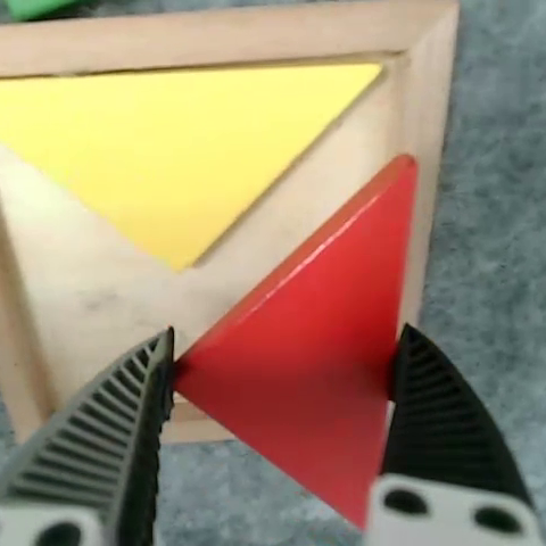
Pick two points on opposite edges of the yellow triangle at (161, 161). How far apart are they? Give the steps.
True span ≈ 4.8 cm
Edge pixels: (157, 71), (166, 263)
Apparent span = √((166 - 157)² + (263 - 71)²) = 192 px
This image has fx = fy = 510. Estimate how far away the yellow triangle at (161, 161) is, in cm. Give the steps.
Distance from the camera = focal length · true span / apparent span = 510 · 4.8 / 192 = 12.8 cm
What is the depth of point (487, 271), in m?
0.156
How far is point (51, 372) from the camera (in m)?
0.158
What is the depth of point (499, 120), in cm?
13.4
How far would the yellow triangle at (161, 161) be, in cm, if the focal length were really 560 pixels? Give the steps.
Distance from the camera = focal length · true span / apparent span = 560 · 4.8 / 192 = 14.0 cm
